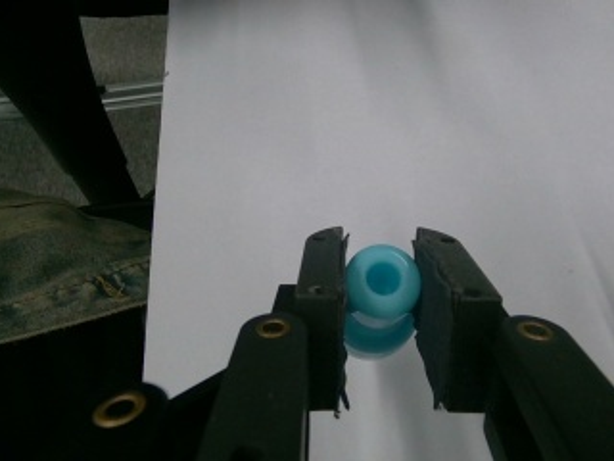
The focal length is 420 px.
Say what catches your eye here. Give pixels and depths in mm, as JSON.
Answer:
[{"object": "blue bead", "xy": [382, 281], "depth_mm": 81}]

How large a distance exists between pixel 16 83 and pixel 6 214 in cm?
10.3

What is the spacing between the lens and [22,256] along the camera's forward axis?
0.270 metres

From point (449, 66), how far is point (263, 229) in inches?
5.28

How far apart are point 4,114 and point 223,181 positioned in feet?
4.391

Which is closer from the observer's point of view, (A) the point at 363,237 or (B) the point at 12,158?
(A) the point at 363,237

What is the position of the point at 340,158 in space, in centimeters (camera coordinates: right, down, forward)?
(1.6, -3.5, 20.1)

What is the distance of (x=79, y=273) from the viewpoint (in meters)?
0.270

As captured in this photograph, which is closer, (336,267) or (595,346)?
(336,267)

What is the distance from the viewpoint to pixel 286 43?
24.1 cm

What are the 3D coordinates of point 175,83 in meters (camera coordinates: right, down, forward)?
(-0.072, -0.081, 0.236)

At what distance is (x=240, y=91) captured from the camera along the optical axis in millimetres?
228

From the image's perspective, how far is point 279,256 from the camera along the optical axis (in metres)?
0.181

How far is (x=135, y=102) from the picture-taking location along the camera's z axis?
46.58 inches

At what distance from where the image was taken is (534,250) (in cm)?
16.7

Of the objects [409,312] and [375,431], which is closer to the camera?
[409,312]

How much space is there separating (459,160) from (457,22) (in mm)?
99

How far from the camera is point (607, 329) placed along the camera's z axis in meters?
0.149
